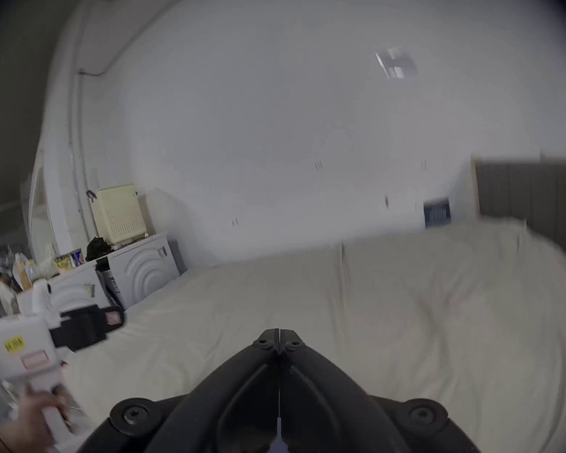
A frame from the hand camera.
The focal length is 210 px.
Of the point at <420, 232> and the point at <299, 100>, the one with the larger depth is the point at <299, 100>.
The range from the camera to the point at <287, 79> is 1086 mm.
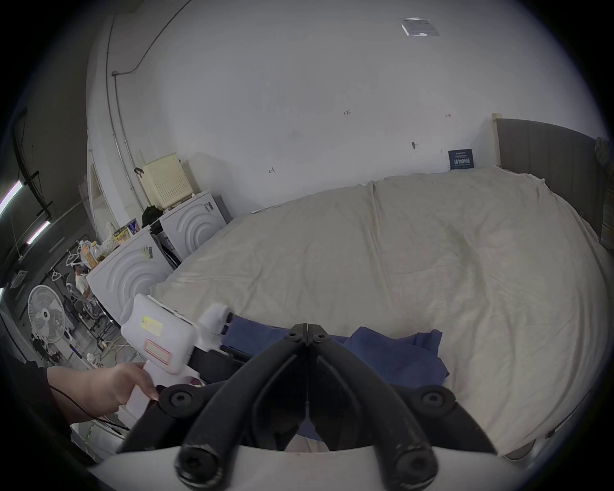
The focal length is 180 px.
Of the point at <434, 304> and the point at <164, 173>, the one with the larger depth is the point at <164, 173>.
The range from the camera to the point at <332, 92> is 830 mm.
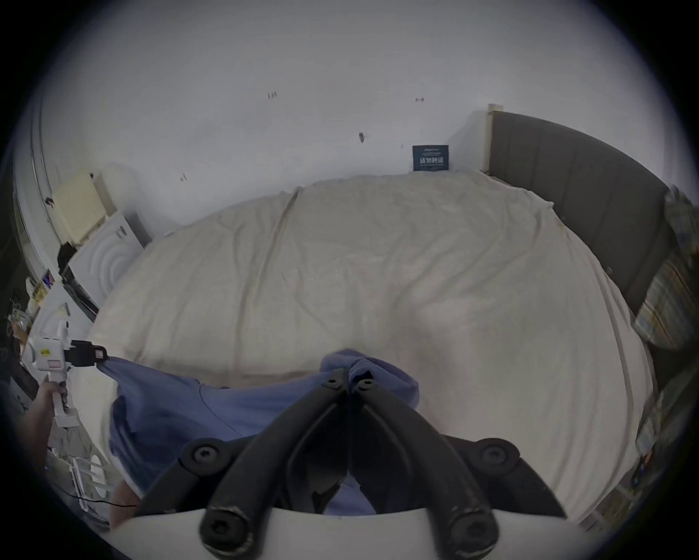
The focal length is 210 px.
Of the point at <401, 161> and the point at <474, 341>, the one with the larger depth is the point at <401, 161>.
The range from the camera to the point at <367, 399> is 80 mm.
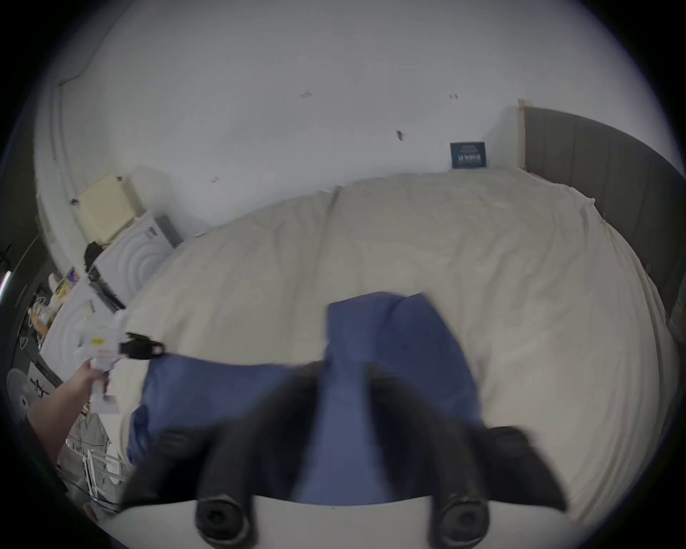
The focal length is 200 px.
Of the point at <194, 201> and the point at <476, 229>, the one with the larger depth is the point at <194, 201>.
The range from the camera to the point at <240, 148> is 798 mm.
